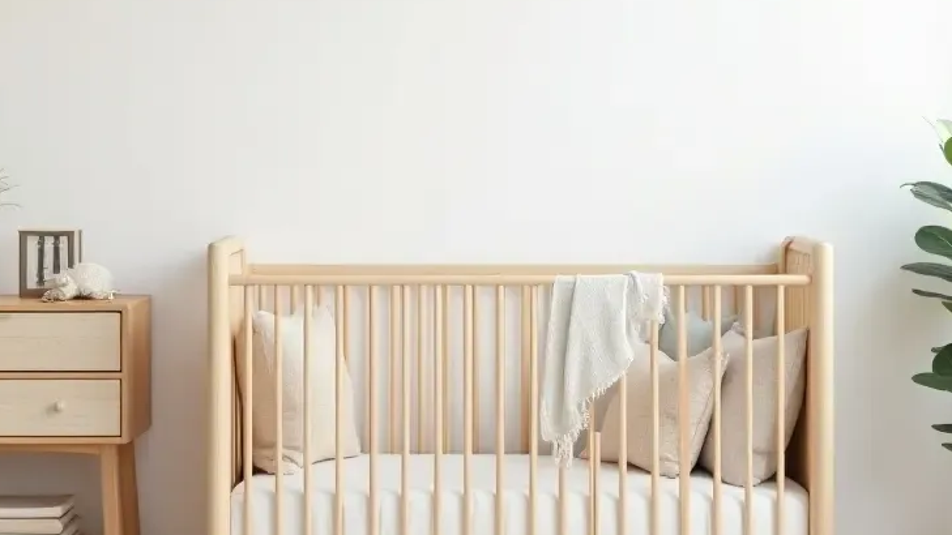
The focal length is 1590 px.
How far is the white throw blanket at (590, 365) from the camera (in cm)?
300.0
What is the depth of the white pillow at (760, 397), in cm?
313.7
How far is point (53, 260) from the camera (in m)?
3.35
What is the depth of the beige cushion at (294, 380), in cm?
321.5
